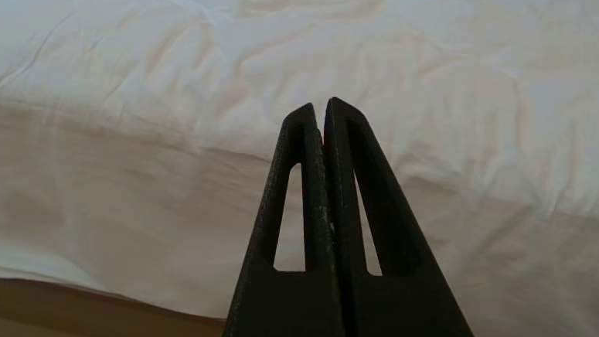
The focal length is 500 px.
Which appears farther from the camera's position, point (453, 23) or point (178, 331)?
point (178, 331)

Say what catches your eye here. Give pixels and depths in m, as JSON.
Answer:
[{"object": "brown plinth", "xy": [52, 308], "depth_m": 0.781}, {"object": "draped duvet", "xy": [91, 112], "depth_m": 0.427}]

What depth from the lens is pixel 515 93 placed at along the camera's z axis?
1.540 ft

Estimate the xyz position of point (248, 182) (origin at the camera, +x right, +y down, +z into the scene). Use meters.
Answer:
(-0.046, 0.011, 0.443)

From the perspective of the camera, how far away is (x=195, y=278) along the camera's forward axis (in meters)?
0.512

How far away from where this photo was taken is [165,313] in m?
0.735

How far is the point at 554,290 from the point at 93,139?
0.425 m

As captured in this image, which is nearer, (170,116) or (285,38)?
(170,116)

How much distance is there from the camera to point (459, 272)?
18.03 inches

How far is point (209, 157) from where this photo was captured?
0.432 metres

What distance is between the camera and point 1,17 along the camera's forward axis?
459 millimetres

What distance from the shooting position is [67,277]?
0.546m

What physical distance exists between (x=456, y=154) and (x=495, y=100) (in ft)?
0.248

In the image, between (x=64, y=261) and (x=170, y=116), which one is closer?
(x=170, y=116)

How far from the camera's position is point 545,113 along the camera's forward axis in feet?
1.499

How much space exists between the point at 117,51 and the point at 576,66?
0.451 metres

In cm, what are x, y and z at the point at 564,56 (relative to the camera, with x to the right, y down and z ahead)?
(27.3, -11.6, 52.5)

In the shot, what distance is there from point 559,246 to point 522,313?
0.266ft
